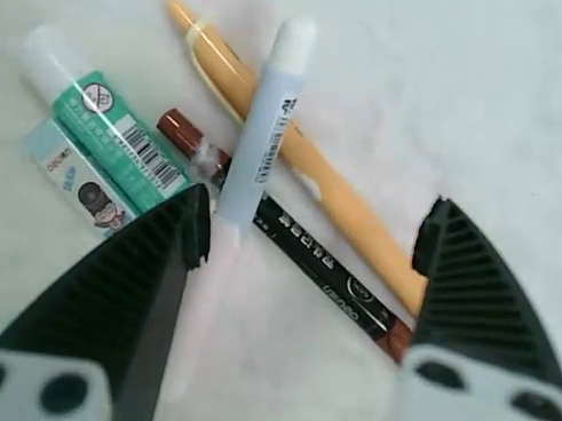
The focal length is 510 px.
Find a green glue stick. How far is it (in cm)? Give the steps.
Position in the image: (87, 106)
Opposite edges: (74, 137), (121, 97)
Size in the image = √((121 - 74)² + (137 - 97)²) = 62 px
Real size ≈ 2.2 cm
Depth = focal length × real size / size in the image = 510 × 2.2 / 62 = 18.1 cm
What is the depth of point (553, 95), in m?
0.171
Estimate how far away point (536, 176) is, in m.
0.176
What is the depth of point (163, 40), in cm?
18.4
